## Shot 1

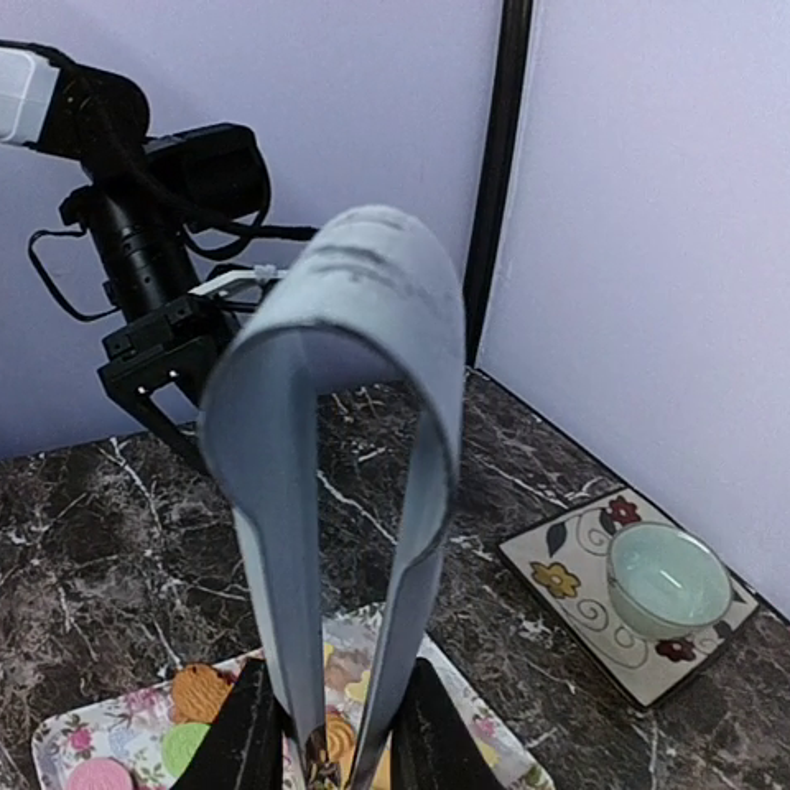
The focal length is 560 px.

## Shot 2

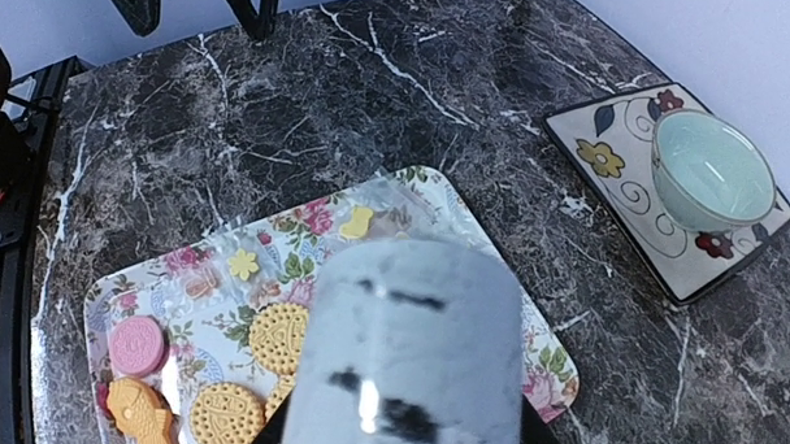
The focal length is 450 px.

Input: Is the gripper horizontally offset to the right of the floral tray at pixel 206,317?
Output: yep
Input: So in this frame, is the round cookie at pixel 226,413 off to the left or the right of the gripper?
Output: left
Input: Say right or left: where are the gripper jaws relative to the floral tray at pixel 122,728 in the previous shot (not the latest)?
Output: right
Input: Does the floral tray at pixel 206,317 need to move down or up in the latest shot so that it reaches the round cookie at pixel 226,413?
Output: down
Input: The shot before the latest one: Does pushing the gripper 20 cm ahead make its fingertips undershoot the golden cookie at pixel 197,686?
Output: nope
